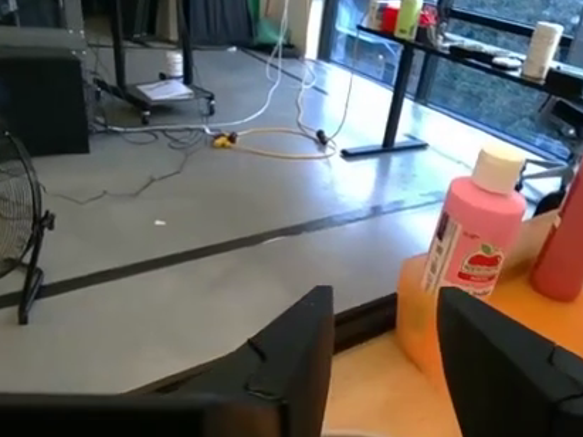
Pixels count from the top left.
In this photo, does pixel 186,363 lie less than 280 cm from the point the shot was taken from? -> Yes
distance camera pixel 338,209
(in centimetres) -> Around 231.4 cm
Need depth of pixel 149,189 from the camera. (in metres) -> Around 2.267 m
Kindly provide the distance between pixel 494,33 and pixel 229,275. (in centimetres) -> Around 313.2 cm
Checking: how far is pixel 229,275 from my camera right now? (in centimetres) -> Around 176.0 cm
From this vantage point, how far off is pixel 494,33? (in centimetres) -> Around 358.1 cm
